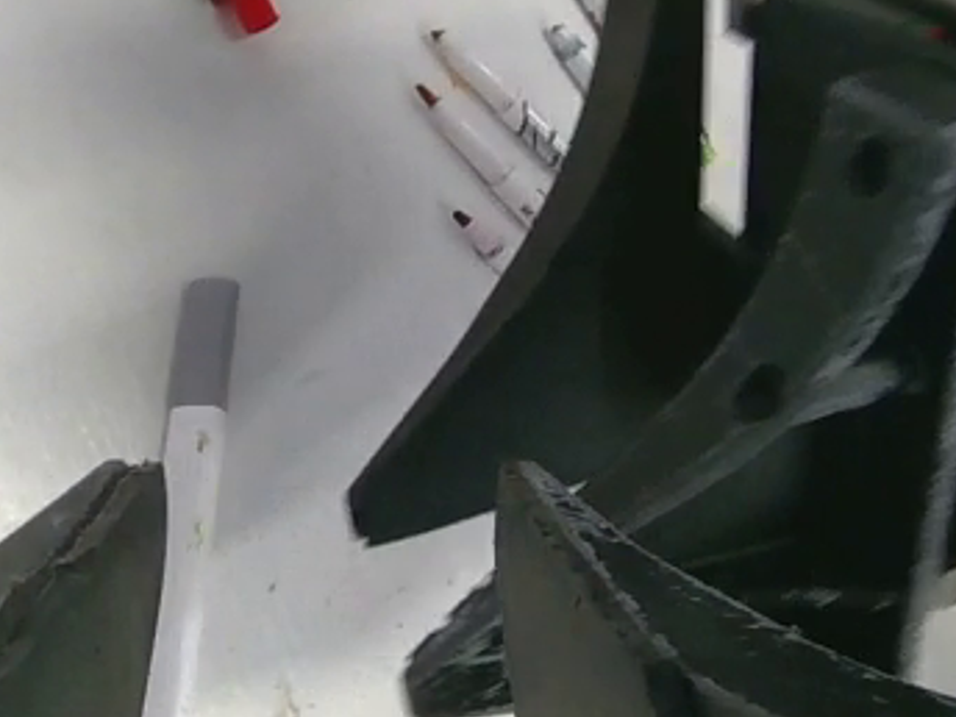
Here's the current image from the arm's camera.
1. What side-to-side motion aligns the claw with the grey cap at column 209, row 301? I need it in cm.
2.8 centimeters to the left
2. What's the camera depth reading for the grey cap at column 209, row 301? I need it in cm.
25.3 centimeters
